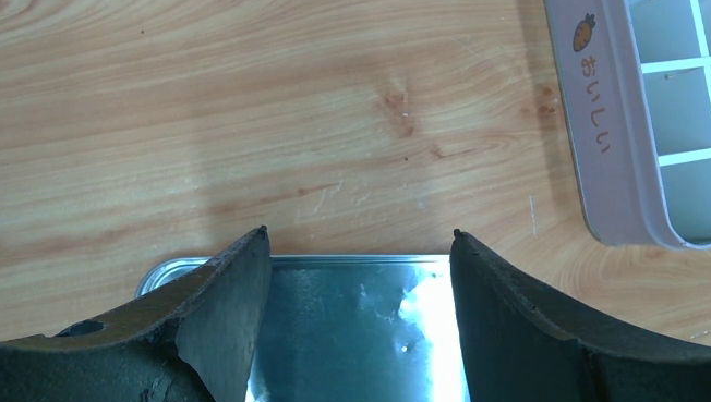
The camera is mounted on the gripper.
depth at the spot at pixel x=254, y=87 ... 24 centimetres
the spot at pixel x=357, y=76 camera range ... 25 centimetres
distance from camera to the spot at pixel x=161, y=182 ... 23 centimetres
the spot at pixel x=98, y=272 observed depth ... 22 centimetres
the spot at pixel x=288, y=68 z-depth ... 24 centimetres
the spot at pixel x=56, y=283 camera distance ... 22 centimetres
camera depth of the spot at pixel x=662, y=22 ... 25 centimetres
